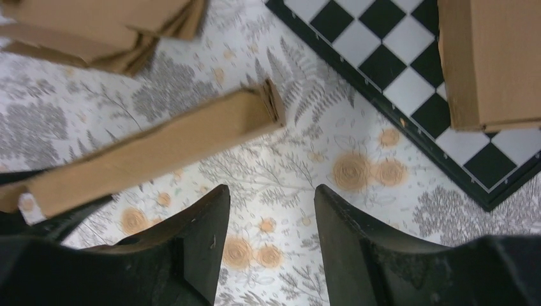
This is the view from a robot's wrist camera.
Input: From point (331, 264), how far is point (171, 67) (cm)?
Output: 32 cm
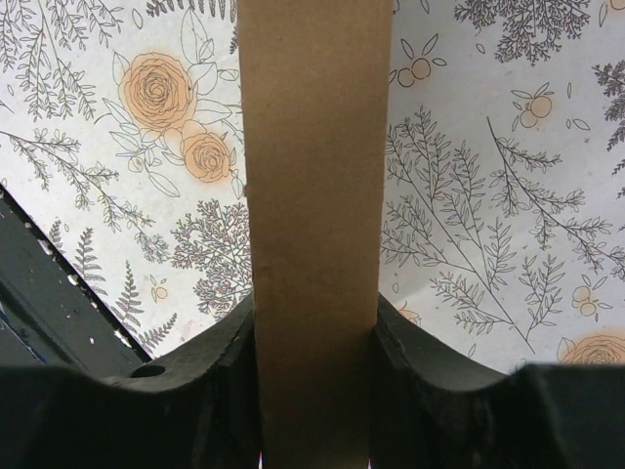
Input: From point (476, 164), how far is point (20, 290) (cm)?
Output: 29 cm
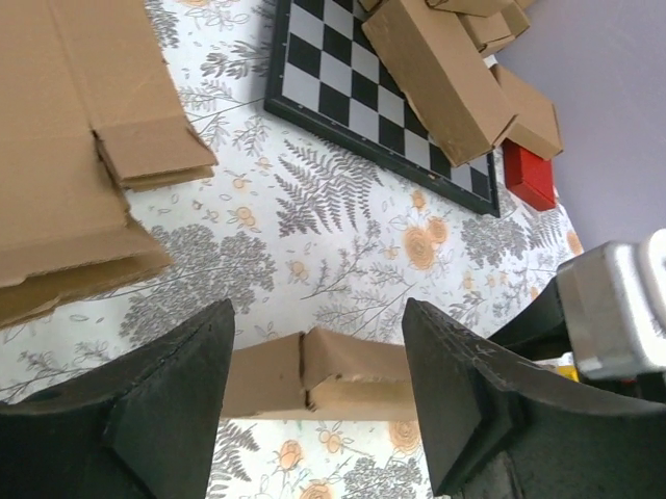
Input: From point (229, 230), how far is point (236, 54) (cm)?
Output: 16 cm
